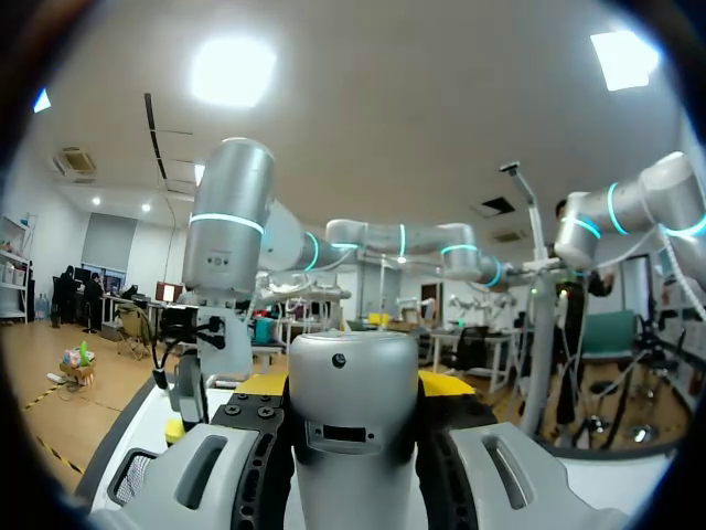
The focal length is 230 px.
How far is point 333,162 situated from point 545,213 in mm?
3211

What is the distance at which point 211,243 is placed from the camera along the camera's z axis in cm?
20.8

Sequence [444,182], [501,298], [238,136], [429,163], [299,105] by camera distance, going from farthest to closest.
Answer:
[501,298] → [444,182] → [429,163] → [238,136] → [299,105]

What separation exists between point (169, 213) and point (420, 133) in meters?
4.478

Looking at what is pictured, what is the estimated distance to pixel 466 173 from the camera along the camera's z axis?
2342 mm

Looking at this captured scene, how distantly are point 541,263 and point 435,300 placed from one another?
4.886 meters

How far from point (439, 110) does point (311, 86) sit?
1.063 m

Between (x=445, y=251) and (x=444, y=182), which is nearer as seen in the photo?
(x=445, y=251)

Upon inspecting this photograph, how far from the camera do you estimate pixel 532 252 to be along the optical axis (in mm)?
3788

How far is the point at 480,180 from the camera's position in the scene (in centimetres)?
240.1

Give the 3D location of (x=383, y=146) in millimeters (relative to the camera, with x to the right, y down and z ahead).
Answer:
(249, -1288, 2115)

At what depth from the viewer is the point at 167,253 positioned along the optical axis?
11.766 feet

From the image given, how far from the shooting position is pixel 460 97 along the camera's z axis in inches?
52.14

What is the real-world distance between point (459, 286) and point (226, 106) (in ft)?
17.593

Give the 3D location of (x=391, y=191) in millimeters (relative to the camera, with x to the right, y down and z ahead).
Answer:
(435, -1102, 3002)

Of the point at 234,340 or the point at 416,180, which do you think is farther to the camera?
the point at 416,180

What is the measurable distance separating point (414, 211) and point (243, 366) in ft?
11.831

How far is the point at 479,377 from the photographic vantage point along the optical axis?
2950 millimetres

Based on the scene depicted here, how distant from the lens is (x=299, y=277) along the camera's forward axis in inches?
62.66

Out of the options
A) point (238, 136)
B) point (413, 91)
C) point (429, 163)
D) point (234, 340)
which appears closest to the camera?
point (234, 340)

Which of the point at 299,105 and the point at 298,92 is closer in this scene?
the point at 298,92

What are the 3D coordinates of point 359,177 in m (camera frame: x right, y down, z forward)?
(0.004, -1.192, 2.733)

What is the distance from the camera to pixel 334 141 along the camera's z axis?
2096 mm
